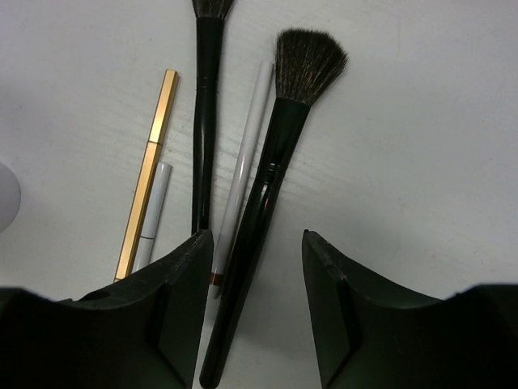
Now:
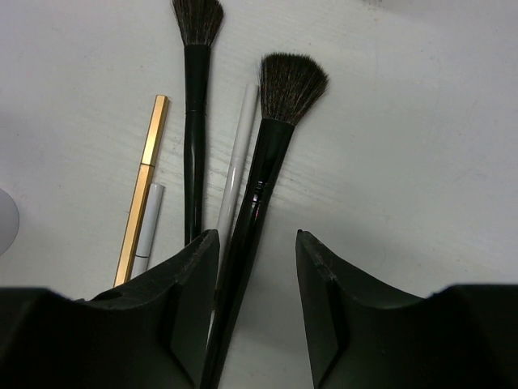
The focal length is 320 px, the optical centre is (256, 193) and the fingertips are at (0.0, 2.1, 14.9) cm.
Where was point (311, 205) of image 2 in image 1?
[323, 190]
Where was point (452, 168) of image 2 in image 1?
[473, 157]
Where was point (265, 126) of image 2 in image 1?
[279, 106]
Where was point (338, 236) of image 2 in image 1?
[351, 223]
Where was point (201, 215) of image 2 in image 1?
[210, 198]
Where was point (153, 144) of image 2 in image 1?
[161, 121]
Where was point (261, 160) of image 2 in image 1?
[274, 141]
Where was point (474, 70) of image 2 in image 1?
[501, 53]
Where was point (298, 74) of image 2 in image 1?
[316, 52]
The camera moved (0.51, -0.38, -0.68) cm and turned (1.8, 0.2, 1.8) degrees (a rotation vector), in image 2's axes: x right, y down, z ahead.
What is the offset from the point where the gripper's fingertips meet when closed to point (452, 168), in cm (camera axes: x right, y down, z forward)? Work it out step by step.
In image 1: (473, 157)
Lens distortion: small
Without the rotation = (473, 157) rotated by (-1.8, -0.2, -1.8) degrees = (470, 160)
Shift in x = 470 - 452 = 18 px
Pixels from centre = 470 - 256 = 214 px
Depth = (focal length * move right - pixels from centre * move ahead) / shift = (320 * 0.51 - 214 * (-0.68)) / 18 = (163.2 - (-145.52)) / 18 = 308.72 / 18 = 17.2 cm
Right of the camera: about 10.7 cm
Down from the camera: about -1.3 cm
Offset = (right, down, depth) - fingertips = (10.7, -1.3, 17.2) - (0.0, 2.1, 14.9) = (10.7, -3.4, 2.3) cm
Between the fingers? no
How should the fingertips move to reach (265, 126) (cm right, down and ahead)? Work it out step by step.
In image 1: (279, 106)
Lens distortion: small
Without the rotation = (279, 106) rotated by (-1.8, -0.2, -1.8) degrees = (275, 116)
Shift in x = 275 - 265 = 10 px
Pixels from centre = 275 - 256 = 19 px
Depth = (focal length * move right - pixels from centre * move ahead) / shift = (320 * 0.51 - 19 * (-0.68)) / 10 = (163.2 - (-12.92)) / 10 = 176.12 / 10 = 17.6 cm
Right of the camera = (x - centre x) * depth / focal length = (265 - 256) * 17.6 / 320 = 0.5 cm
Down from the camera = (y - centre y) * depth / focal length = (126 - 193) * 17.6 / 320 = -3.7 cm
Offset = (right, down, depth) - fingertips = (0.5, -3.7, 17.6) - (0.0, 2.1, 14.9) = (0.5, -5.8, 2.7) cm
Between the fingers? no
